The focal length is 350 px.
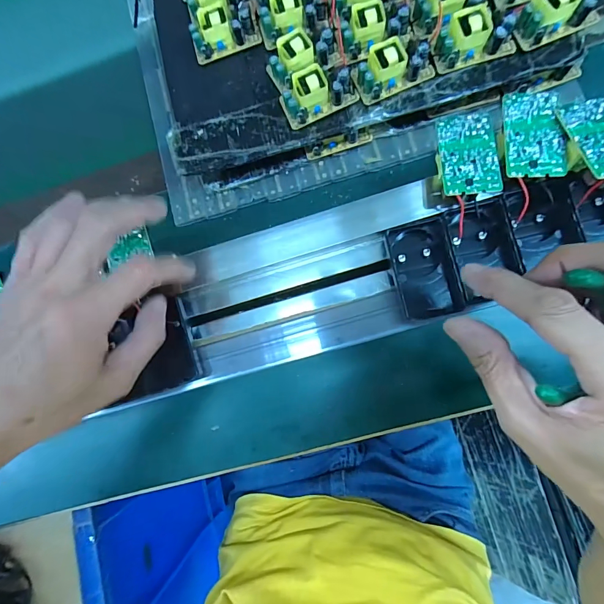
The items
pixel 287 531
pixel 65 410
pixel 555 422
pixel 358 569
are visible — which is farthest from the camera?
pixel 287 531

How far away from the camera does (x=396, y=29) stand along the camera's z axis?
0.976 ft

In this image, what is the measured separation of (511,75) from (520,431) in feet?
0.943

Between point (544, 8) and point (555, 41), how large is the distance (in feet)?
0.099

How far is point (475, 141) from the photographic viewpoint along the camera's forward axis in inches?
9.95

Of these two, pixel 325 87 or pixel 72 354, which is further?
pixel 325 87

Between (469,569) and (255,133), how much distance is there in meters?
0.507

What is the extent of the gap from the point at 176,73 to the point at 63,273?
253 millimetres

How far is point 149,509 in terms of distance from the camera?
47.4cm

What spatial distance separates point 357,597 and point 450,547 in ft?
0.455

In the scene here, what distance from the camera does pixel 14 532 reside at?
1.188 ft

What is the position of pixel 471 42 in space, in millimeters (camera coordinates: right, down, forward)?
(135, -208, 288)

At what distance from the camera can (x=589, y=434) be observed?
16.2 centimetres

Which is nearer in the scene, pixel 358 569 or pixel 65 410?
pixel 65 410

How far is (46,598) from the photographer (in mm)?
363

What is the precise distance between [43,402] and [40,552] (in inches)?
12.89

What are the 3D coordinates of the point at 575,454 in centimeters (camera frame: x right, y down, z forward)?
(12.8, 7.2, 16.8)

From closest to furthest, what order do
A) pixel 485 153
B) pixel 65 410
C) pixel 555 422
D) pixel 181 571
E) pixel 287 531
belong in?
pixel 555 422 < pixel 65 410 < pixel 485 153 < pixel 287 531 < pixel 181 571

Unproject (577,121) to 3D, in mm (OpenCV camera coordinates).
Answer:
(184, -121, 243)

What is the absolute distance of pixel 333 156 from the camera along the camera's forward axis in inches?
13.50

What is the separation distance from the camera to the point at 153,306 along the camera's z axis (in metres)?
0.241

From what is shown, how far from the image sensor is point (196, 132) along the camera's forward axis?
0.323 meters

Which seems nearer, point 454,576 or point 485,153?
point 485,153
